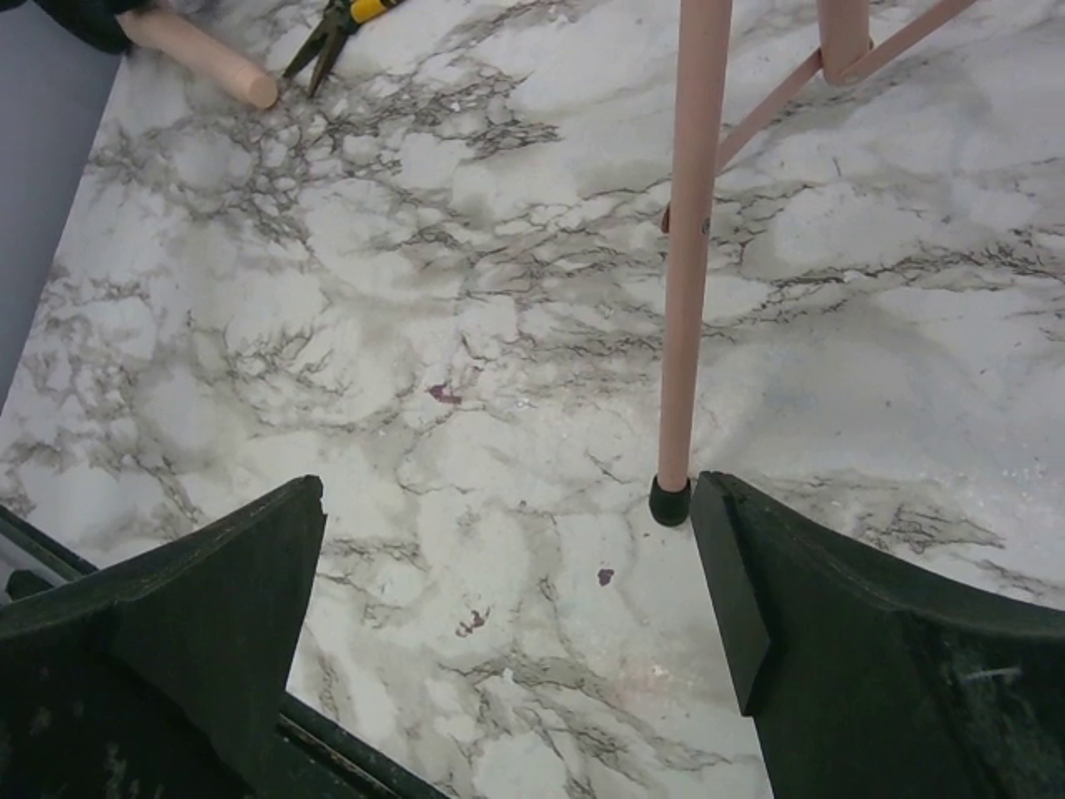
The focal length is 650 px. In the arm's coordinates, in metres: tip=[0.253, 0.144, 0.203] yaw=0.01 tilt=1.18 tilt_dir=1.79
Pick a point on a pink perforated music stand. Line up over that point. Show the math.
Pink perforated music stand: pixel (849, 57)
Going straight down, the gripper lands at: (707, 534)
Offset right in the picture ≈ 0.090 m
Offset up in the picture ≈ 0.189 m
Picture right, in the arm's axes = (cos(yaw), sin(yaw)) = (cos(0.01), sin(0.01)) = (1.000, 0.010)
Picture up, in the arm's axes = (-sin(yaw), cos(yaw)) = (-0.010, 1.000)
Move = offset right × picture right + offset up × picture up = 0.090 × (1.000, 0.010) + 0.189 × (-0.010, 1.000) = (0.088, 0.190) m
Target = tip + move = (0.253, 0.144) + (0.088, 0.190) = (0.341, 0.334) m
Distance to move = √(0.088² + 0.190²) = 0.209 m
Lined up already (within 0.02 m)? 0.209 ≥ 0.02, so no
